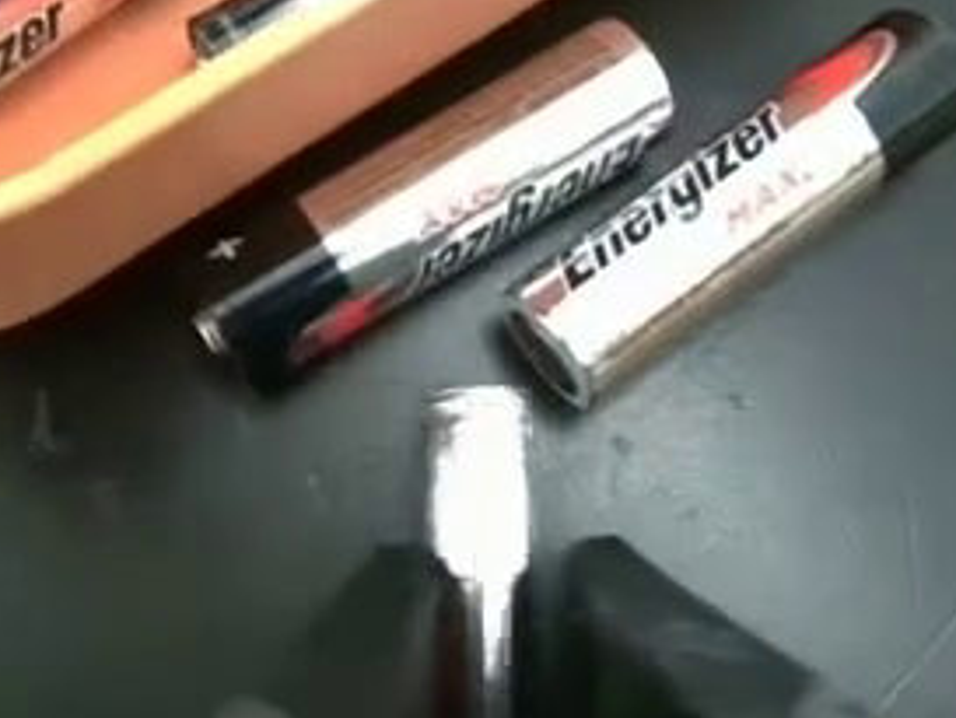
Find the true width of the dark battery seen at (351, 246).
1.4 cm

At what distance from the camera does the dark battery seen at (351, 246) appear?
11.0 cm

